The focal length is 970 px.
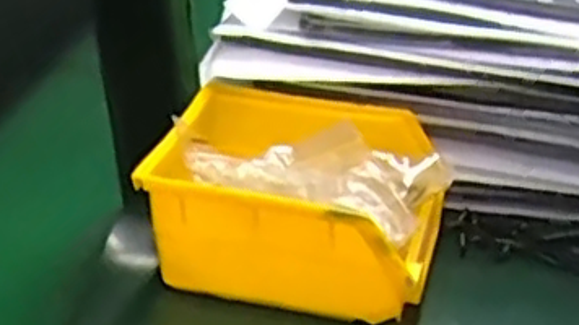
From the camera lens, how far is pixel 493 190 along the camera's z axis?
1.818 ft

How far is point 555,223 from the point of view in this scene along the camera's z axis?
55.1cm

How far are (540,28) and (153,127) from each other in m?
0.210

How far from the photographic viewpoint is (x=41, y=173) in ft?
2.002

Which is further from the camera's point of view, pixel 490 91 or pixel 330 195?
pixel 490 91

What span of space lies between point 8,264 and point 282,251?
0.538ft

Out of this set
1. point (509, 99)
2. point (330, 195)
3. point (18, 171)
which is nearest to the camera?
point (330, 195)

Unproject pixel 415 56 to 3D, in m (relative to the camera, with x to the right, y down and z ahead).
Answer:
(0.068, -0.058, 0.528)

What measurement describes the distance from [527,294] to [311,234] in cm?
12.6

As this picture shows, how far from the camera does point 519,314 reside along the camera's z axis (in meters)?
0.482

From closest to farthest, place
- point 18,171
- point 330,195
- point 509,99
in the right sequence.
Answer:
point 330,195, point 509,99, point 18,171

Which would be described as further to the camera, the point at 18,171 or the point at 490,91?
the point at 18,171

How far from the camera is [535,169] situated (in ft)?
1.773

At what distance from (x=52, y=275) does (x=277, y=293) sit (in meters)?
0.125

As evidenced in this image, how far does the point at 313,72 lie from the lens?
53.3 cm

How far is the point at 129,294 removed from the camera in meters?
0.487

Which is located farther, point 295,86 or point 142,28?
point 295,86

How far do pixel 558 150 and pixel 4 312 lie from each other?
30.7 cm

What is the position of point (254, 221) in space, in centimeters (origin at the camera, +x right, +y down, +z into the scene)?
(-1.7, 2.8, 45.8)

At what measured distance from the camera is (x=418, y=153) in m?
0.527

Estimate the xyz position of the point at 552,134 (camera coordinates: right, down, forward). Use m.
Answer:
(0.143, -0.015, 0.527)

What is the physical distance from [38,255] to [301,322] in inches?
6.12

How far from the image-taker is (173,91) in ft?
1.620
